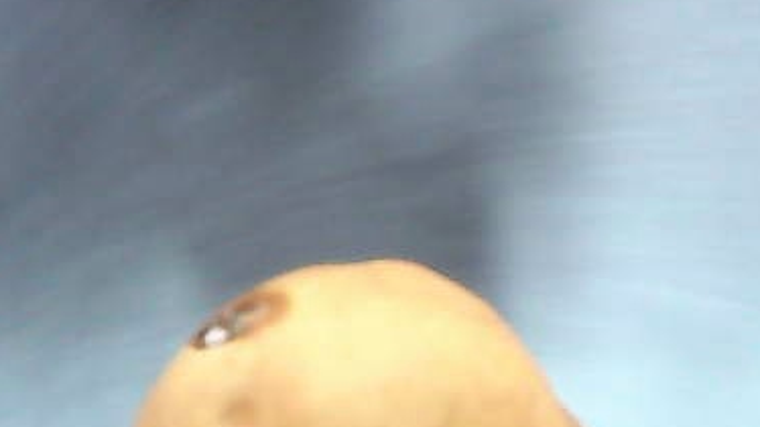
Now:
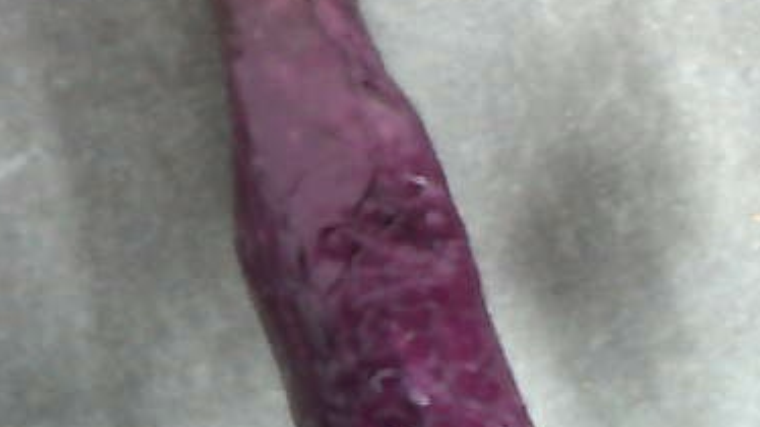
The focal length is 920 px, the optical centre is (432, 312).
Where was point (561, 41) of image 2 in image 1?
out of view
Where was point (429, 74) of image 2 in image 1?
out of view
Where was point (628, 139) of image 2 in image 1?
out of view
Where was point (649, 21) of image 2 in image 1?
out of view
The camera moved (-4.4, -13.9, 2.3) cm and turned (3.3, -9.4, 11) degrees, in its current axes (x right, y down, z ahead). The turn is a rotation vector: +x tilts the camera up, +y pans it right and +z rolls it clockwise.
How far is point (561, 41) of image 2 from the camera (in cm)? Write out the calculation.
Match in image 1: out of view, so can't triangulate
Estimated depth: about 17.9 cm
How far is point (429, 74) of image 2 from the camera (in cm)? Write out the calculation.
Match in image 1: out of view, so can't triangulate
Estimated depth: about 17.3 cm
